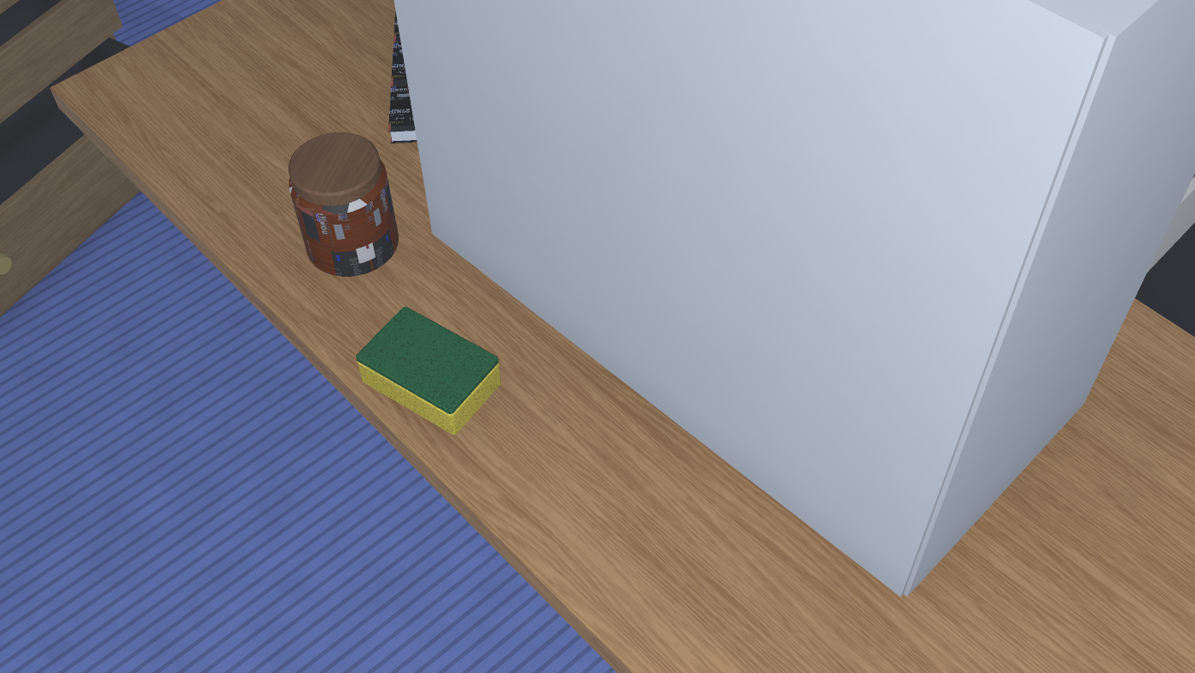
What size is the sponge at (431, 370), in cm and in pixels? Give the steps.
Real size ≈ 10.4 cm
Opposite edges: (373, 336), (484, 401)
Apparent size = sqrt((484 - 373)^2 + (401 - 336)^2) = 129 px
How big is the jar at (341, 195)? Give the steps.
Real size ≈ 12.1 cm
Opposite edges: (325, 134), (363, 273)
Apparent size = sqrt((363 - 325)^2 + (273 - 134)^2) = 144 px
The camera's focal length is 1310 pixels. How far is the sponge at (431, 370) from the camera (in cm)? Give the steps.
Depth = focal length * real size / apparent size = 1310 * 10.4 / 129 = 105.6 cm
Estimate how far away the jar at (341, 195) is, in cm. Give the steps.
Depth = focal length * real size / apparent size = 1310 * 12.1 / 144 = 110.1 cm
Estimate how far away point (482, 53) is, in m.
0.92
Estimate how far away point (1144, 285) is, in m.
1.27
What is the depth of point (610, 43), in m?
0.81
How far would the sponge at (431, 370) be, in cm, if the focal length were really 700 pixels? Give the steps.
Depth = focal length * real size / apparent size = 700 * 10.4 / 129 = 56.4 cm
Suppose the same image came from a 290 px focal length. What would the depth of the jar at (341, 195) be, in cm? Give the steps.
Depth = focal length * real size / apparent size = 290 * 12.1 / 144 = 24.4 cm
